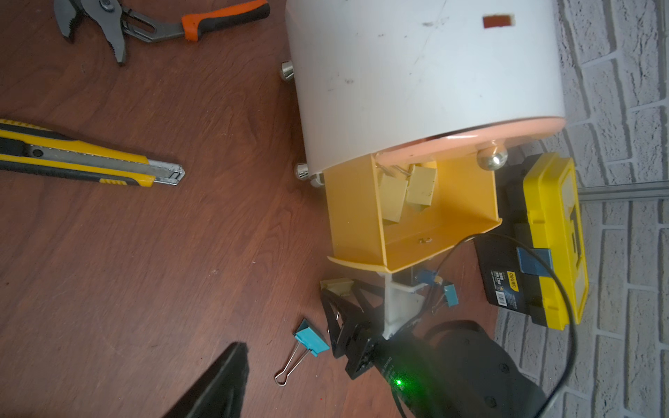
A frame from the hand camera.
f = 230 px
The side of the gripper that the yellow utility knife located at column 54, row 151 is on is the left.
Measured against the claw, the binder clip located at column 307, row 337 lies left.
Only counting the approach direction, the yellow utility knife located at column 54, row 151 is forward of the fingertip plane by 13.0cm.
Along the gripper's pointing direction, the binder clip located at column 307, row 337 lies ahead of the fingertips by 15.7cm.
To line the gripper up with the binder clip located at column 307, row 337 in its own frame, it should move 3.1cm to the left and 20.4cm down.
